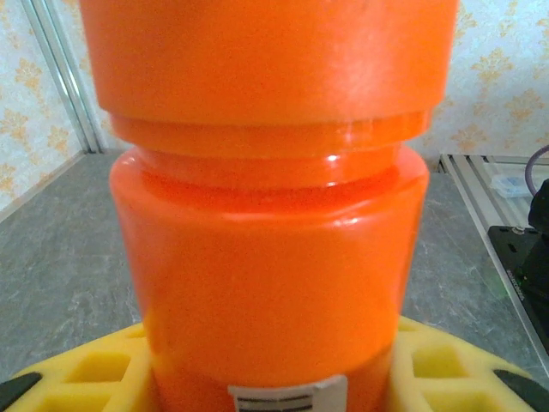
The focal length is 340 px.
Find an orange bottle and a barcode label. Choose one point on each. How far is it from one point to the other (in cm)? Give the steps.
Orange bottle: at (269, 186), depth ~ 4.7 cm
Barcode label: at (324, 395), depth ~ 5.7 cm
Gap in the image plane ~ 3.6 cm
Depth gap = 5.7 - 4.7 = 1.0 cm
Straight-line distance = sqrt(gap in the image plane**2 + depth gap**2) = sqrt(3.6**2 + 1.0**2) = 3.7 cm
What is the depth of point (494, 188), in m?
0.523
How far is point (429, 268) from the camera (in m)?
0.410
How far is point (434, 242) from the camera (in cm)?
44.6
